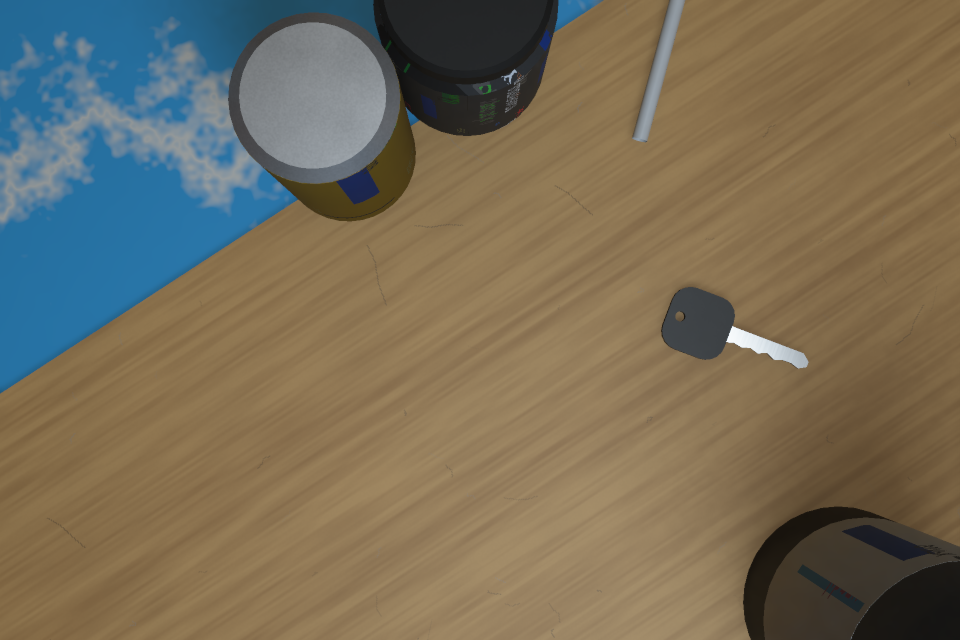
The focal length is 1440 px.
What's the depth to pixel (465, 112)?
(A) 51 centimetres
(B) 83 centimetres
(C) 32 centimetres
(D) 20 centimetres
(A) 51 centimetres
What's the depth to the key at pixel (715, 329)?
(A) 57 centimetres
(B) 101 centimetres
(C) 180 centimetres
(A) 57 centimetres
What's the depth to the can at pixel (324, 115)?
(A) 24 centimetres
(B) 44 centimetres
(B) 44 centimetres
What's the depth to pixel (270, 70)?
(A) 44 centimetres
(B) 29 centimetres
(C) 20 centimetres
(A) 44 centimetres
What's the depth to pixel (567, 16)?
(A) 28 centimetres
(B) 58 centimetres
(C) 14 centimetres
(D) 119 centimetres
(B) 58 centimetres
